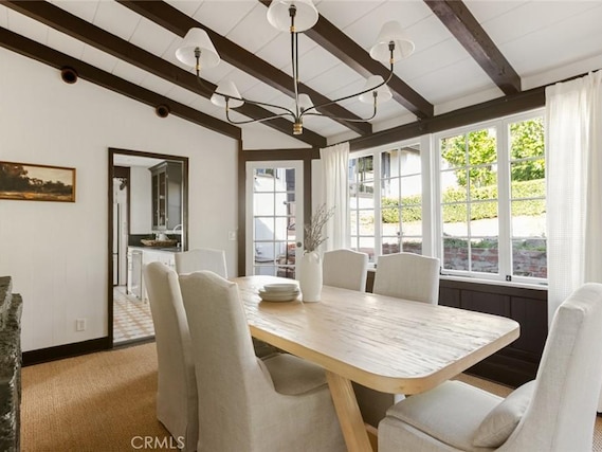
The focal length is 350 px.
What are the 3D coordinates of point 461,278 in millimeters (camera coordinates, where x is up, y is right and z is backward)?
(-459, 1394, -3018)

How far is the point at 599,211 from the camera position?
86.9 inches

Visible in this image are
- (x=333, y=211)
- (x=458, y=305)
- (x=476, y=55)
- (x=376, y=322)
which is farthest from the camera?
(x=333, y=211)

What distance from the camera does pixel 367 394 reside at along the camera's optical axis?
75.5 inches

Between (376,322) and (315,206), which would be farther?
(315,206)

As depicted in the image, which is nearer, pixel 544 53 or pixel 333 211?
pixel 544 53

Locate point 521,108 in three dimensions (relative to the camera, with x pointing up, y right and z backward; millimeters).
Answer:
(910, 1706, -2695)

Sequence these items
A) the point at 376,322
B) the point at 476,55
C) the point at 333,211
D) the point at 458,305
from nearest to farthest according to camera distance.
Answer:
1. the point at 376,322
2. the point at 476,55
3. the point at 458,305
4. the point at 333,211

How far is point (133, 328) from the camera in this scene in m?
4.17

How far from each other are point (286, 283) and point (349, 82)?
1.91m

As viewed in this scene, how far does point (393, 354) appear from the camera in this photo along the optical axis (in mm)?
1244

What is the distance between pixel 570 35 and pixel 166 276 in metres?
2.84

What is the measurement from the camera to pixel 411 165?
3.56 meters

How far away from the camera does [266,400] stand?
1401 millimetres

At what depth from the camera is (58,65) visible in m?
3.30

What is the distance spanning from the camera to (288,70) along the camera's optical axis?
311 centimetres

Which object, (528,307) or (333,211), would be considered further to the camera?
(333,211)

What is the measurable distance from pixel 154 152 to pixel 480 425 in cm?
379

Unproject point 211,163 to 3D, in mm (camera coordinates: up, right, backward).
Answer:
(757, -1091, -4262)

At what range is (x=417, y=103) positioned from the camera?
3.18 meters

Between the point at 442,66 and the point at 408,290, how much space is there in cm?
178

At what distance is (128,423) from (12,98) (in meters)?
2.95

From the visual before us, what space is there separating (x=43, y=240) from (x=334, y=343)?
3.15 meters
